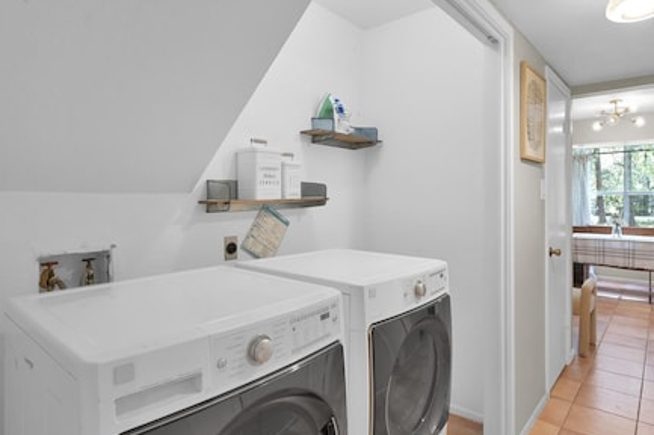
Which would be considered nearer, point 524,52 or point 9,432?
point 9,432

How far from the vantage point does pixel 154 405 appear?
0.82 metres

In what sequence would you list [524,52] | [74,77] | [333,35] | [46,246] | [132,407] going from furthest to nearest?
[333,35]
[524,52]
[46,246]
[74,77]
[132,407]

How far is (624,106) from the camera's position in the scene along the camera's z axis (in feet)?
14.0

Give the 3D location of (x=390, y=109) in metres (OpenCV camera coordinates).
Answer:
(0.41, -0.69, 2.51)

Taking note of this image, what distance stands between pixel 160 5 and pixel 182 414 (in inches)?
39.1

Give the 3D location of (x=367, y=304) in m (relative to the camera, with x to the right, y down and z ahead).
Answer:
(0.14, 0.27, 1.30)

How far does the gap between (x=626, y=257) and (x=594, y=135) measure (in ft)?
6.28

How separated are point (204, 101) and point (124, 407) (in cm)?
98

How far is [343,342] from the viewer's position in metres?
1.26

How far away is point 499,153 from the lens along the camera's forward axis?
1.81 meters

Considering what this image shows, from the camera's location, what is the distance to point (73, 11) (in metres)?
1.02

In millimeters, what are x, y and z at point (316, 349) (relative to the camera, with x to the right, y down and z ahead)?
(-21, 350, 1106)

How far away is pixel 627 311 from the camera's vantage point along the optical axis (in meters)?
4.12

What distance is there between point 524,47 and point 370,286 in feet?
5.29

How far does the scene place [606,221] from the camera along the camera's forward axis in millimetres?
5802

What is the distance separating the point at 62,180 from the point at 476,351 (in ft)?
6.89

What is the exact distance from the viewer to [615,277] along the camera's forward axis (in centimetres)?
550

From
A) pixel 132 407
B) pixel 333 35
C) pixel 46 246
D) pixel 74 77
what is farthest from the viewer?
pixel 333 35

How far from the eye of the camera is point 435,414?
1656 mm

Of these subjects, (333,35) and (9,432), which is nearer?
(9,432)

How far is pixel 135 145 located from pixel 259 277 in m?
0.61

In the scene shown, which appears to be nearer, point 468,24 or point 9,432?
point 9,432
